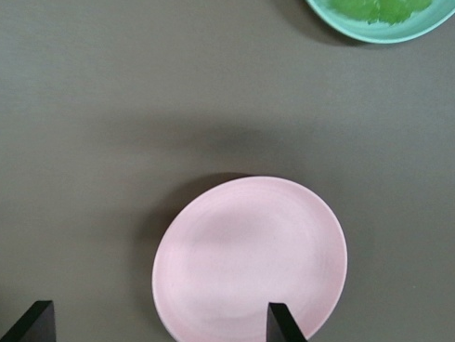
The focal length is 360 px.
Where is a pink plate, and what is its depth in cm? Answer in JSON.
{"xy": [257, 242], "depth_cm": 37.3}
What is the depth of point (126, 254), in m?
0.356
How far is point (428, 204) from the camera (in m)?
0.399
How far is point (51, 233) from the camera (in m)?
0.338
